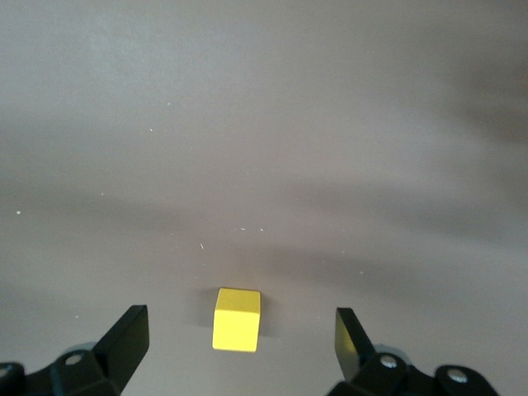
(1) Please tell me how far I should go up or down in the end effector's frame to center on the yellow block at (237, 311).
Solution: Go 3.3 in down.
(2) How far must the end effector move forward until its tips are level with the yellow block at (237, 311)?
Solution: About 7.0 in, forward only.
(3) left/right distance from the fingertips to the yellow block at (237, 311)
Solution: 0.8 in left, approximately.
